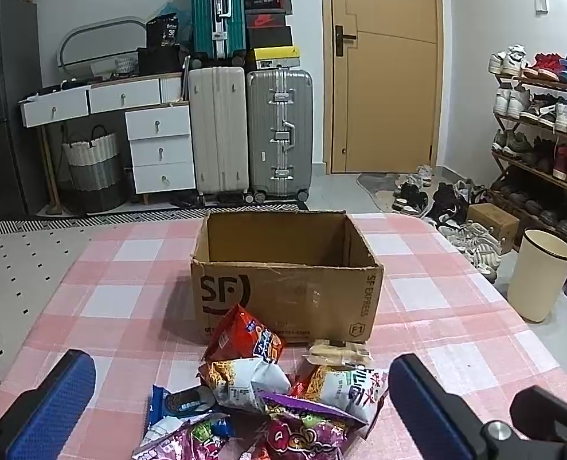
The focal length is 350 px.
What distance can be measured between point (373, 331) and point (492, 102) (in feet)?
7.852

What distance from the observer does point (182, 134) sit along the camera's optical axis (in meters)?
1.958

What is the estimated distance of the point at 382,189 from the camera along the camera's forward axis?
245.4 centimetres

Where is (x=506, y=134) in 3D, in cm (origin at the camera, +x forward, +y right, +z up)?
(173.0, 132.3, 57.0)

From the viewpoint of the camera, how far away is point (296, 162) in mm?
2134

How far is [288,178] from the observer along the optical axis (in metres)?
2.160

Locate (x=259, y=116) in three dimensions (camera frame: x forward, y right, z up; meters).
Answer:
(1.991, -0.126, 0.666)

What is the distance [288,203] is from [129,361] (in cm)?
184.9

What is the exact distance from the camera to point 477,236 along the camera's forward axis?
1566 millimetres

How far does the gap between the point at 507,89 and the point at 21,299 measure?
270.4 centimetres

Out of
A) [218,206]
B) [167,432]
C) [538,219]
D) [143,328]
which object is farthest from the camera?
[218,206]

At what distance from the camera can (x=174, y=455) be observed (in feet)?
0.714

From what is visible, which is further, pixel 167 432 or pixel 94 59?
pixel 94 59

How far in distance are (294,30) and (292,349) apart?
240.4 cm

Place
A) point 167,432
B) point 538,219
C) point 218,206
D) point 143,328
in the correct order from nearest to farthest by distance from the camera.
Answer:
point 167,432 → point 143,328 → point 538,219 → point 218,206

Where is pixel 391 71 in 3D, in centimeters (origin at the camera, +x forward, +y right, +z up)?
(248.5, 86.3, 123.2)

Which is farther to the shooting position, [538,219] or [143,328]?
[538,219]

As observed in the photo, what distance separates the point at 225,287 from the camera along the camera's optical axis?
37.0cm

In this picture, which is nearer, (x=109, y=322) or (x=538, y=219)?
(x=109, y=322)

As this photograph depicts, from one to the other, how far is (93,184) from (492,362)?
217.4 cm

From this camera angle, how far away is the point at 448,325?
45.8 centimetres

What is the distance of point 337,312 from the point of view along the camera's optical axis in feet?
1.284

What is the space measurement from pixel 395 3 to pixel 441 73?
0.680 metres
